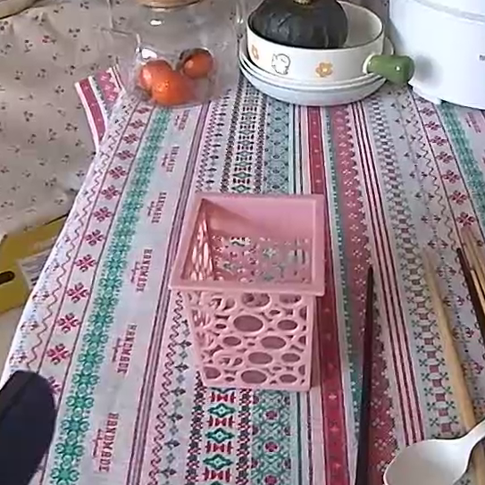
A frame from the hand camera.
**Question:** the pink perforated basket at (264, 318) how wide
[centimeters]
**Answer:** Looks like 7.1 centimeters.

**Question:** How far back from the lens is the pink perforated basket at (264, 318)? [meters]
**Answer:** 0.281 meters, roughly.

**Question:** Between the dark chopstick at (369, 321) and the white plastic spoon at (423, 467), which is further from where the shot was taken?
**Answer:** The dark chopstick is more distant.

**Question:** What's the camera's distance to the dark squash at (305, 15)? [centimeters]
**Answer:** About 52.8 centimeters.

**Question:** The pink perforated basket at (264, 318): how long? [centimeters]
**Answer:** Probably 11.5 centimeters.

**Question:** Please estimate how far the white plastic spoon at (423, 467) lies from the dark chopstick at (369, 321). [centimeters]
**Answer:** Close to 11.1 centimeters.

